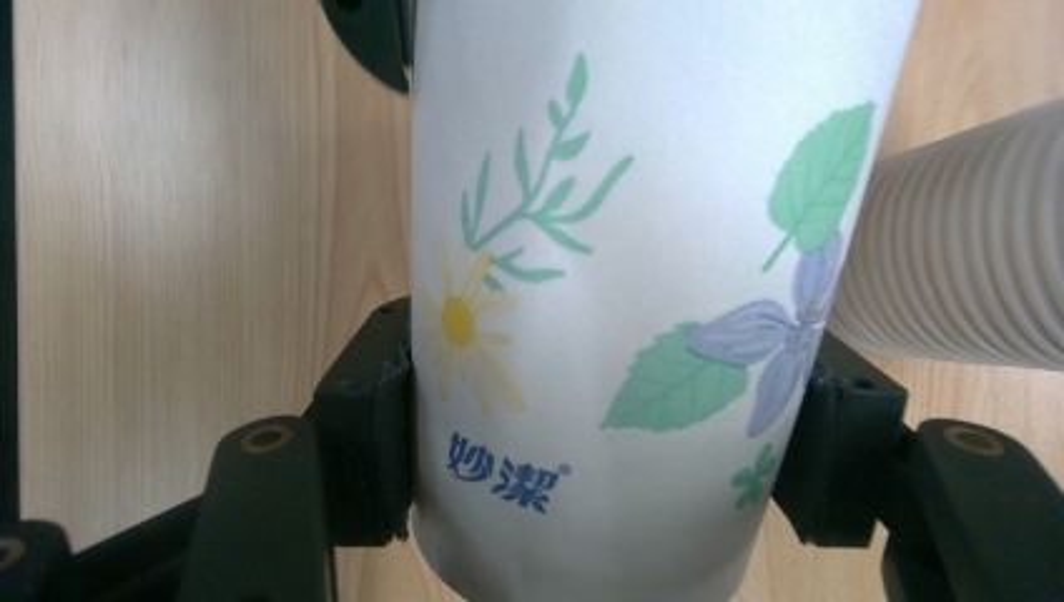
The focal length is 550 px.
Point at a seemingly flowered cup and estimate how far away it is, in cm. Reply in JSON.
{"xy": [648, 131], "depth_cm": 5.3}
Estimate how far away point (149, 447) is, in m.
0.162
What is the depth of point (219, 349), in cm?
16.5
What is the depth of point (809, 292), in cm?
6.2
